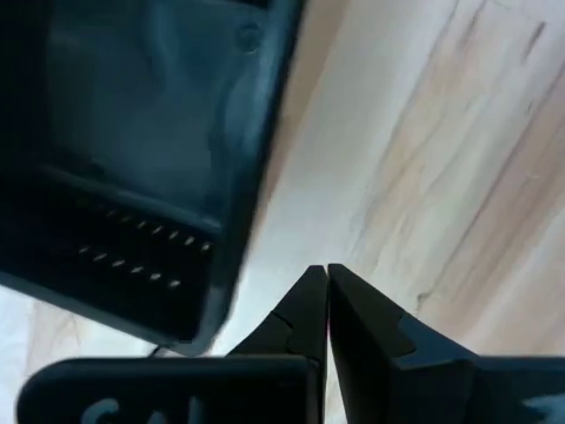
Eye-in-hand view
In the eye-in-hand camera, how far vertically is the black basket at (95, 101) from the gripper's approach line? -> Up 4.3 centimetres.
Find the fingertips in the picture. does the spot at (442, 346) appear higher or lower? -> Lower.
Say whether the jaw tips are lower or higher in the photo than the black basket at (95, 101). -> Lower.
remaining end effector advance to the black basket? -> ~12.1 centimetres.
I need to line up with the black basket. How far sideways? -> Left 11.8 centimetres.
